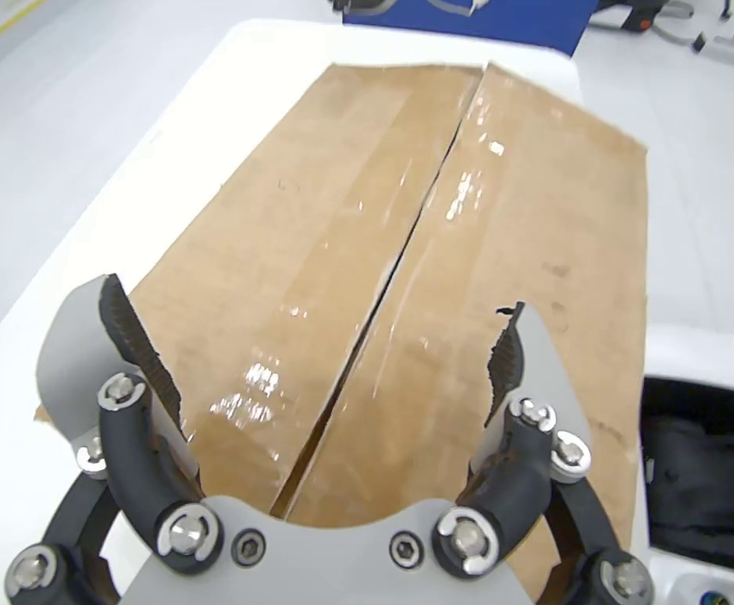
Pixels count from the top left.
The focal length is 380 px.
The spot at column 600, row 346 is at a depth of 182mm.
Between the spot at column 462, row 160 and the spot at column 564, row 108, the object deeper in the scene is the spot at column 564, row 108.
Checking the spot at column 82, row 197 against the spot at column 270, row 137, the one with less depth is the spot at column 270, row 137.
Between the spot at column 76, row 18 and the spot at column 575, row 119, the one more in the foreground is the spot at column 575, row 119.
